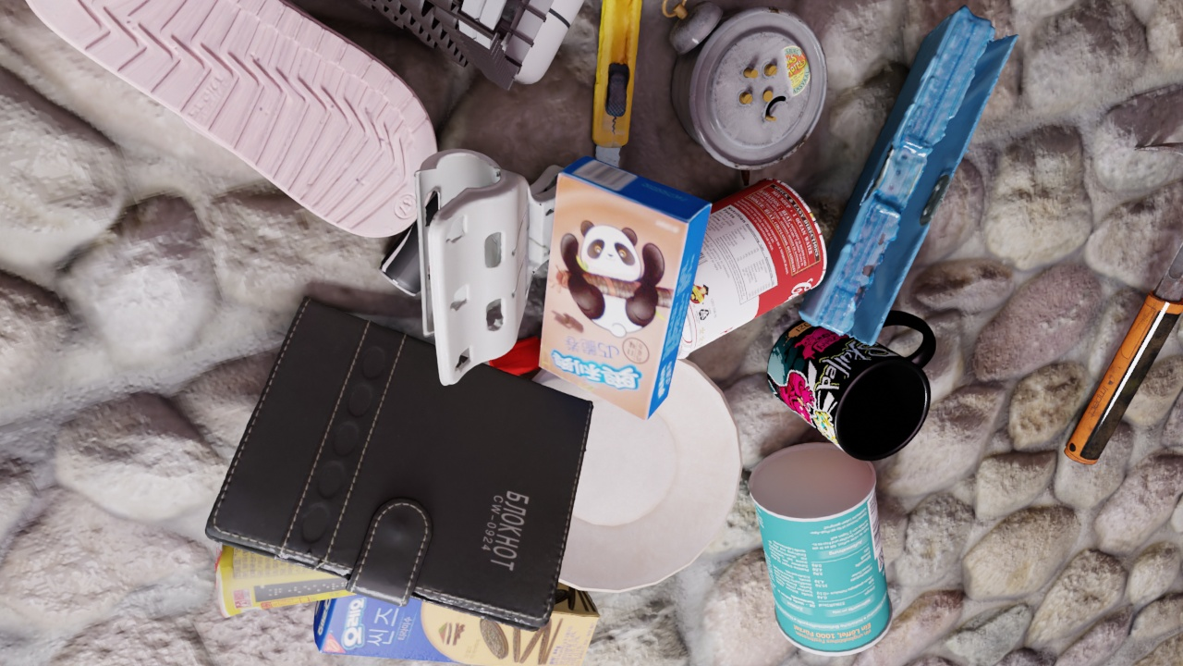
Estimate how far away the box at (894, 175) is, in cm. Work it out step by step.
Edges: (980, 17), (834, 331)
Real span ≈ 24.8 cm
Span in pixels = √((980 − 834)² + (331 − 17)²) = 346 px
Focal length ≈ 850 px
Depth = focal length × real span ÷ span in pixels = 850 × 24.8 ÷ 346 = 60.9 cm
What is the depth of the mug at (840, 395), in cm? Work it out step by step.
Edges: (769, 385), (930, 386)
Real span ≈ 12.6 cm
Span in pixels = √((930 − 769)² + (386 − 385)²) = 161 px
Depth = focal length × real span ÷ span in pixels = 850 × 12.6 ÷ 161 = 66.5 cm
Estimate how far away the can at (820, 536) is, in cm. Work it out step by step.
Edges: (808, 443), (833, 655)
Real span ≈ 17.9 cm
Span in pixels = √((833 − 808)² + (655 − 443)²) = 213 px
Depth = focal length × real span ÷ span in pixels = 850 × 17.9 ÷ 213 = 71.4 cm
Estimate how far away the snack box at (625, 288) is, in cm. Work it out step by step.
Edges: (640, 176), (590, 393)
Real span ≈ 13.9 cm
Span in pixels = √((640 − 590)² + (393 − 176)²) = 223 px
Depth = focal length × real span ÷ span in pixels = 850 × 13.9 ÷ 223 = 53.0 cm
